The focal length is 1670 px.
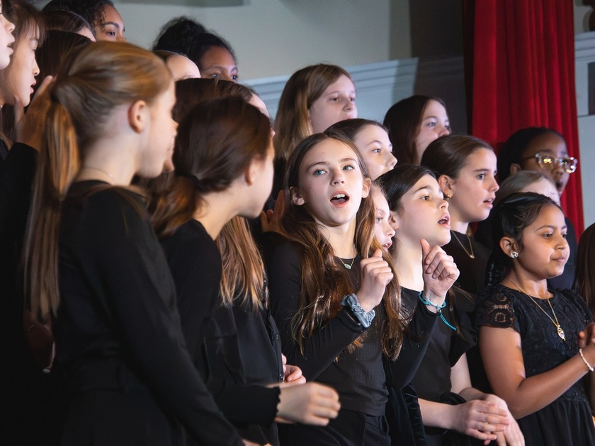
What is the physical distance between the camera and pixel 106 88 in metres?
3.00

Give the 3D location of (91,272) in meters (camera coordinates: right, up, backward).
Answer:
(-0.34, -0.08, -2.78)

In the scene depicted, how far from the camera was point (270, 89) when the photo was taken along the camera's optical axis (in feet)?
31.2

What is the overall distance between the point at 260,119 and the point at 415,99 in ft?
13.5

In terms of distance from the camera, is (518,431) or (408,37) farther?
(408,37)

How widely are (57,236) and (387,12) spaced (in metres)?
7.02

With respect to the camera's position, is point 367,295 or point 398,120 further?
point 398,120

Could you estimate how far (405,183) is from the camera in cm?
548

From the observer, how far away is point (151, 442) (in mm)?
2792

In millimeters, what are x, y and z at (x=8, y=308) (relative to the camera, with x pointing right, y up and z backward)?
(-591, -175, -3421)

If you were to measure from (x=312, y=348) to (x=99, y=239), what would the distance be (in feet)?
4.59

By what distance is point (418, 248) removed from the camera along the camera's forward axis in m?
5.37

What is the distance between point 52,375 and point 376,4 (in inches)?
274

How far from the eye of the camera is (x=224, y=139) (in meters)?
3.33

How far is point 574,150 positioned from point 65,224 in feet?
20.5

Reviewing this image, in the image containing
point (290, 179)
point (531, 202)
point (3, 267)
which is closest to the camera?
point (3, 267)

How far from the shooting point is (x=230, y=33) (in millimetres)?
9658

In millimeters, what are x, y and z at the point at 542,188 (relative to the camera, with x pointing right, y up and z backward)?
(998, 140, -6801)

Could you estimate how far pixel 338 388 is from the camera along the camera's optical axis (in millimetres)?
4304

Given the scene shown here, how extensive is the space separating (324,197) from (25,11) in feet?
3.18

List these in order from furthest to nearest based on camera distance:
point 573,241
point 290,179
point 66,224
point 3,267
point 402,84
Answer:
point 402,84, point 573,241, point 290,179, point 3,267, point 66,224

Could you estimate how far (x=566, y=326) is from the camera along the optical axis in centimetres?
553

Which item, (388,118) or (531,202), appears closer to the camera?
(531,202)
